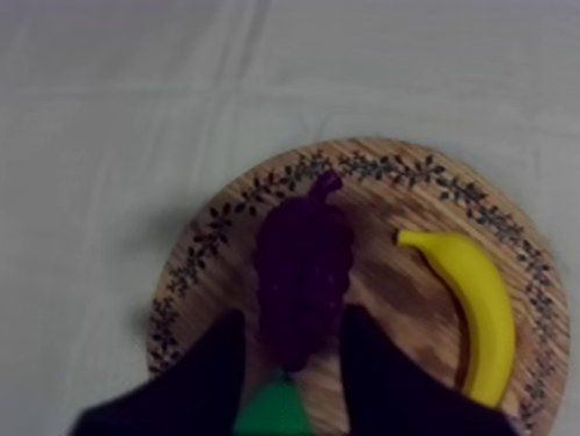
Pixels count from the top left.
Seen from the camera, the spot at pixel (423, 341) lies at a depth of 286 mm.
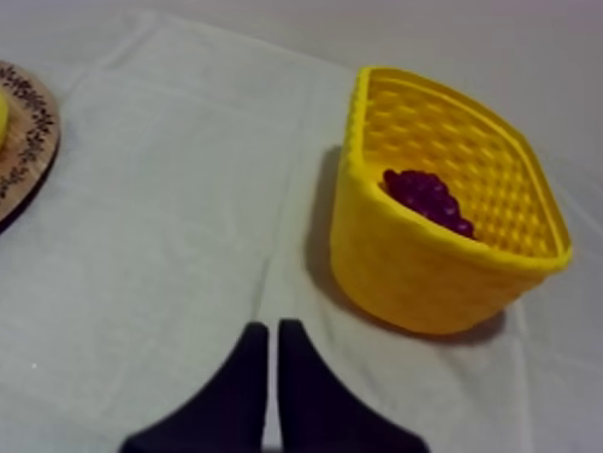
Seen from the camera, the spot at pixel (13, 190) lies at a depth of 304 mm.
